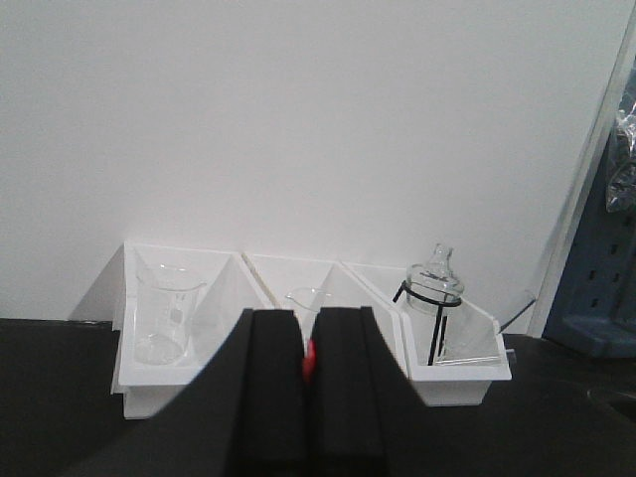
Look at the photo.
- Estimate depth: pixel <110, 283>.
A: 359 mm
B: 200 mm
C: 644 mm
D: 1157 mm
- C
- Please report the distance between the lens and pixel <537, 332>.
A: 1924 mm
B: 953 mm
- B
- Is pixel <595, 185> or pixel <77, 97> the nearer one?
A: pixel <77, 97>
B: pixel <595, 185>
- A
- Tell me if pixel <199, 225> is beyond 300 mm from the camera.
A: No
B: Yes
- B
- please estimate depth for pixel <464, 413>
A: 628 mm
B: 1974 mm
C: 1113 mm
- A
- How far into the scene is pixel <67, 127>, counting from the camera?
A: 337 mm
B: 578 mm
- B
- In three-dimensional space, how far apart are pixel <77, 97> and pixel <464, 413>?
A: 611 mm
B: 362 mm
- A
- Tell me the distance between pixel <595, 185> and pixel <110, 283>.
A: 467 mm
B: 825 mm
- B
